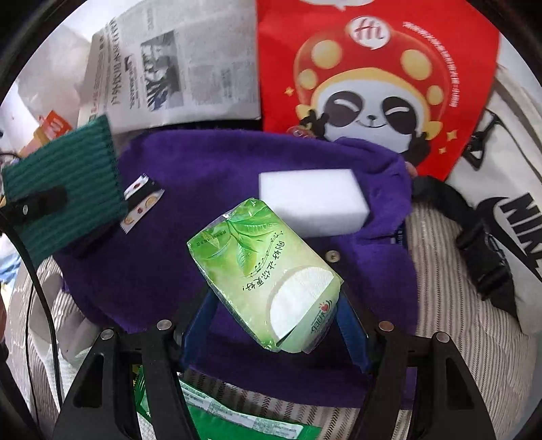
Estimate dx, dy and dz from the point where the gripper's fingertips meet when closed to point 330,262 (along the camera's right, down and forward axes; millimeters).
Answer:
(40, -12, 23)

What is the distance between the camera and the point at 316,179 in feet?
0.530

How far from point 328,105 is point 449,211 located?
0.178 m

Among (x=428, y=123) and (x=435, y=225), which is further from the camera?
(x=435, y=225)

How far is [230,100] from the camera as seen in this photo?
0.629 ft

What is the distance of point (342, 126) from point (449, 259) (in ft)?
0.567

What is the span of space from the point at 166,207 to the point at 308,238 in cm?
14.5

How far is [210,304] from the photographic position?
10.0 cm

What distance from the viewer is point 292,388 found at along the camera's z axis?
0.325ft

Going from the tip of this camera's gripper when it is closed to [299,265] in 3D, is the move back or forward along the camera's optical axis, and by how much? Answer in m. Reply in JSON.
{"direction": "back", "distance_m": 0.025}

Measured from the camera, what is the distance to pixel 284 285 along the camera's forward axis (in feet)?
0.327

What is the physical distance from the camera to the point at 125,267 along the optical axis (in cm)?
15.7

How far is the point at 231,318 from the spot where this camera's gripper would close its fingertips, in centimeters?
4.2

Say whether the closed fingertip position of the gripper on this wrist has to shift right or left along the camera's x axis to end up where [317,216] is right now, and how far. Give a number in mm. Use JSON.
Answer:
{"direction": "right", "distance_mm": 28}

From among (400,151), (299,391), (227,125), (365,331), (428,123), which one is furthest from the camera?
(227,125)

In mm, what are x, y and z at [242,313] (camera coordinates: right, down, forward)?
(-16, 40, 94)

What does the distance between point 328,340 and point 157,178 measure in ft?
0.795

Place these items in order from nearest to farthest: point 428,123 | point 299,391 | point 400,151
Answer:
point 299,391 → point 428,123 → point 400,151

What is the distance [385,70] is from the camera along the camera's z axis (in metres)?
0.120

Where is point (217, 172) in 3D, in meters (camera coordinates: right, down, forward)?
(-0.063, -0.063, 0.214)

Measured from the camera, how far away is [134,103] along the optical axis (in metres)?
0.192

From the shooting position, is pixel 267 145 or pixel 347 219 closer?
pixel 347 219

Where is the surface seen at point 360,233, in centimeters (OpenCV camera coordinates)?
(6.7, 0.2, 15.5)

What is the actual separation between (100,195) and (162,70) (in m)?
0.167

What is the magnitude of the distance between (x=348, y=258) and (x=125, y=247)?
0.207 meters

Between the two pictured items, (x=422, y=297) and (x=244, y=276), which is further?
(x=422, y=297)

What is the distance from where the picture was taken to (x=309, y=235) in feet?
0.526
